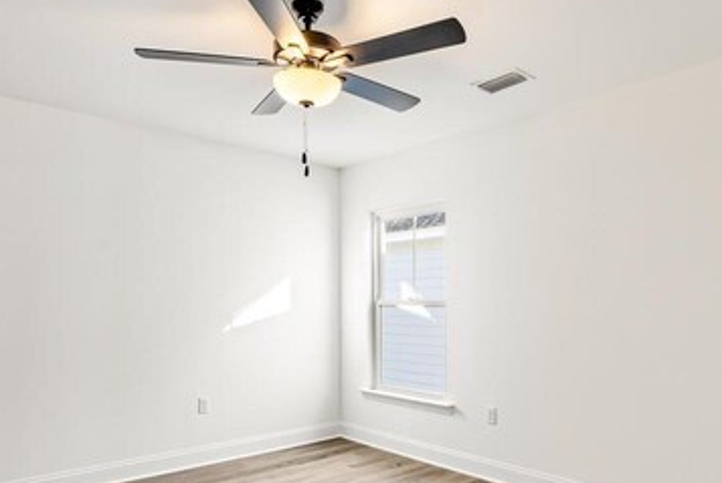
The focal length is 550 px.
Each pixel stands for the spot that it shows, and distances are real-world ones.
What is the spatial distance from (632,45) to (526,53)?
1.68 ft

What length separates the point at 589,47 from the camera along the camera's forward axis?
9.42 feet

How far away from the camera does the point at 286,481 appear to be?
3753 mm

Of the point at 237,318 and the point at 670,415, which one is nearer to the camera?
the point at 670,415

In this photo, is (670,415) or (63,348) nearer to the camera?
(670,415)

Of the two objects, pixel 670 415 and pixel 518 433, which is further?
pixel 518 433

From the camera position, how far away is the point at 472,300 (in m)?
4.09

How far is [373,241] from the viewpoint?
5.05 metres

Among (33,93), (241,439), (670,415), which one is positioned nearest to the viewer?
(670,415)

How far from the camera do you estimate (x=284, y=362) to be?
4.78m

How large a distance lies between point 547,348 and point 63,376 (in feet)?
10.7

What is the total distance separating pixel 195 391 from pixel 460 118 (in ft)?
9.37

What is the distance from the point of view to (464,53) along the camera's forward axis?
2944 mm

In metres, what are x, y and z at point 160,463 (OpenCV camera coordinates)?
(-1.50, 1.68, 3.99)

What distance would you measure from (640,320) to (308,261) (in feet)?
9.43

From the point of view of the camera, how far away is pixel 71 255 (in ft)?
12.5

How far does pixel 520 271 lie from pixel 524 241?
0.21m

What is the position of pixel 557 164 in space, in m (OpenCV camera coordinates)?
(1.30, -0.48, 3.66)

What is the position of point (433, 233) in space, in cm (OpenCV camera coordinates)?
(61, -4, 457)

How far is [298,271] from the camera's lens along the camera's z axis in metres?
4.99

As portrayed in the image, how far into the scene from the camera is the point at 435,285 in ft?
14.7

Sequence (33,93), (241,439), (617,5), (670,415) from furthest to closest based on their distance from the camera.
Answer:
(241,439) → (33,93) → (670,415) → (617,5)

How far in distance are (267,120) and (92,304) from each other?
178 centimetres
